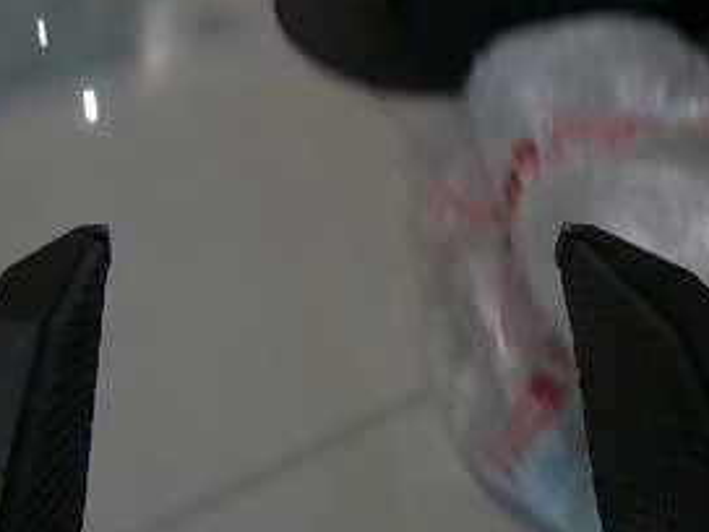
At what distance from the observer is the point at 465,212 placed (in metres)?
1.06

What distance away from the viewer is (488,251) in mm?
1018

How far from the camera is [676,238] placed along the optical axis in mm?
830

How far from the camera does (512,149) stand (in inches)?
37.28

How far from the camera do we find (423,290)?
3.609 ft

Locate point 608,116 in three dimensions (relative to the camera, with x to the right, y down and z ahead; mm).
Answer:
(213, -128, 926)

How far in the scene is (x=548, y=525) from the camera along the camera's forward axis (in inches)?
37.18

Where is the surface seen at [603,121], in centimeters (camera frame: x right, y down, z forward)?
(20.8, -12.3, 92.1)

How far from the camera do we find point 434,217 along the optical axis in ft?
3.79

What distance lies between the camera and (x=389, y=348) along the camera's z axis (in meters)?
1.04

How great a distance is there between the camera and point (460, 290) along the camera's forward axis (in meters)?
1.05
